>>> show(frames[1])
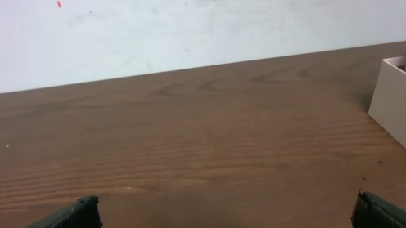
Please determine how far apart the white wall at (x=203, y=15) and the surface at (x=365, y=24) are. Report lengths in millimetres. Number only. 382
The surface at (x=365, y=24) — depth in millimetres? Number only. 596
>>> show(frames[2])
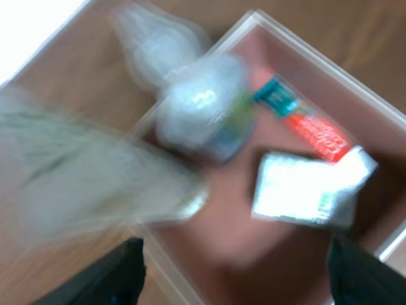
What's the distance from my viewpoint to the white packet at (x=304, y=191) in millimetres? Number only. 235
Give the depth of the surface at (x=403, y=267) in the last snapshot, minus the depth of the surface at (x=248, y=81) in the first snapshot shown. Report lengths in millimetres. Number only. -310
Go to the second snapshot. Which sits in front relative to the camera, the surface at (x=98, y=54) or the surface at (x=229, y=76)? surface at (x=229, y=76)
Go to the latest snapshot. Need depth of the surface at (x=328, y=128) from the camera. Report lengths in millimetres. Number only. 248
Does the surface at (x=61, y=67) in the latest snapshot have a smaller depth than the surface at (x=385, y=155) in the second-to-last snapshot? No.
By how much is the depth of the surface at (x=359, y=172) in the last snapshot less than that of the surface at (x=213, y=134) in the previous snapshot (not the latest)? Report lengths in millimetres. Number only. 171
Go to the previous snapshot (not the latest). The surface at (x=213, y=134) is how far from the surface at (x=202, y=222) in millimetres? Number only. 148
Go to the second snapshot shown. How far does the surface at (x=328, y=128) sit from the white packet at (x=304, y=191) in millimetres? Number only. 65
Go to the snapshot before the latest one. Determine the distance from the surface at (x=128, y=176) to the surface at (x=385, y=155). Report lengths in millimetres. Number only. 331
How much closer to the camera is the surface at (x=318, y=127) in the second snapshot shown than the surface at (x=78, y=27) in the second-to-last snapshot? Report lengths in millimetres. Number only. 301
